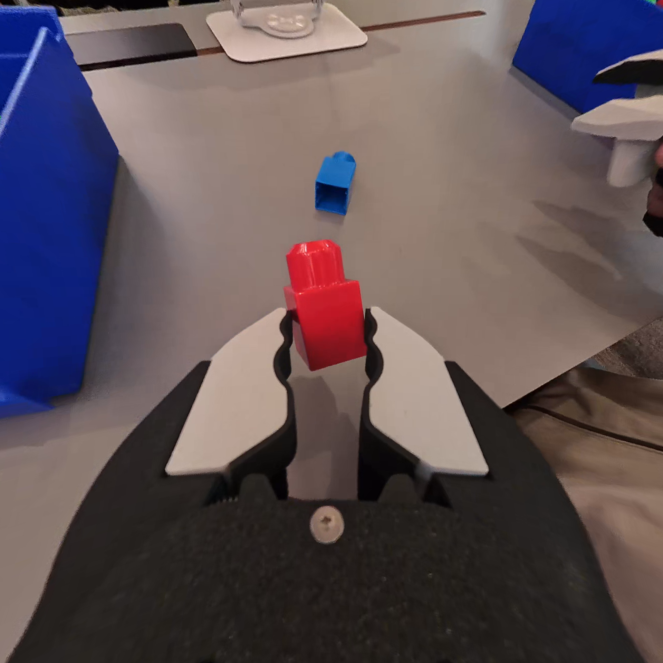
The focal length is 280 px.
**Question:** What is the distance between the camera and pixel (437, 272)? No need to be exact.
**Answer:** Looks like 25 cm.

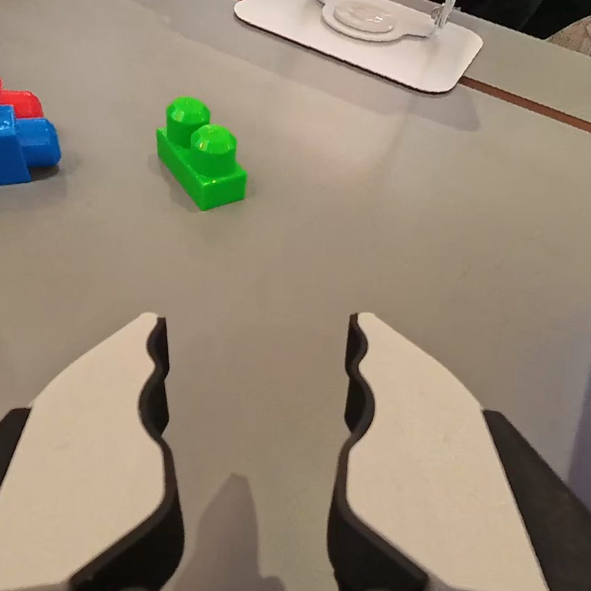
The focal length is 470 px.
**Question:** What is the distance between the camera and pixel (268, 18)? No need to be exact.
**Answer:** Looks like 49 cm.

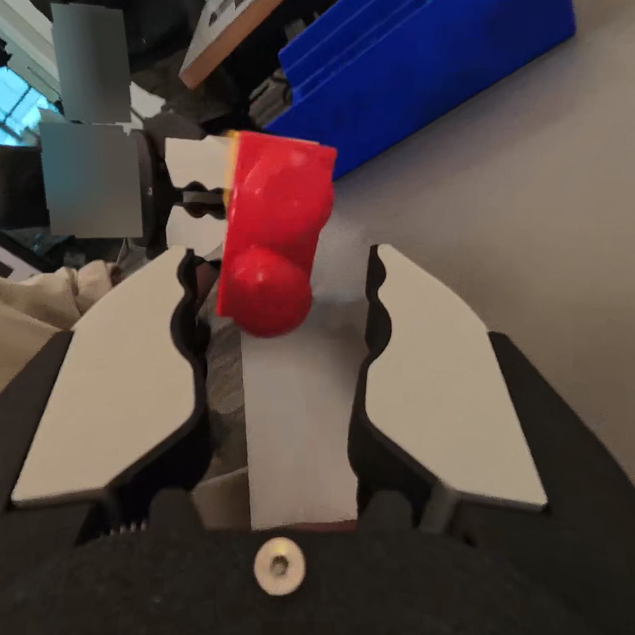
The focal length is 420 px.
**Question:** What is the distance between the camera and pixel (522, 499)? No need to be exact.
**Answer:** Looks like 7 cm.

